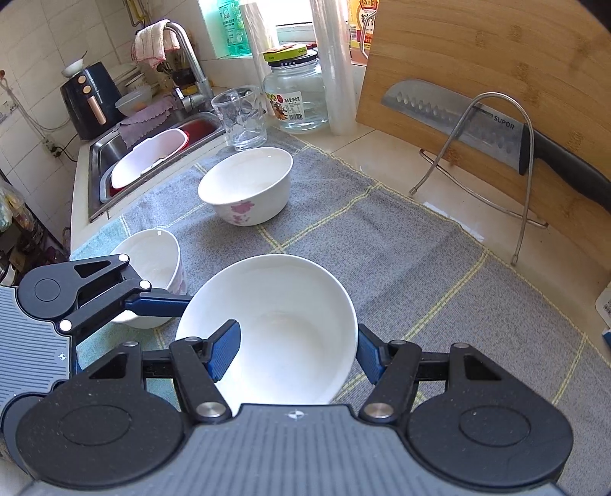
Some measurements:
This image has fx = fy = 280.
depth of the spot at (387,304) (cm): 23.8
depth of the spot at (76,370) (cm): 10.3
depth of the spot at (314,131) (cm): 45.4
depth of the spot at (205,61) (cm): 76.4
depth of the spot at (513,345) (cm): 18.5
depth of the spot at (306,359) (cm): 15.0
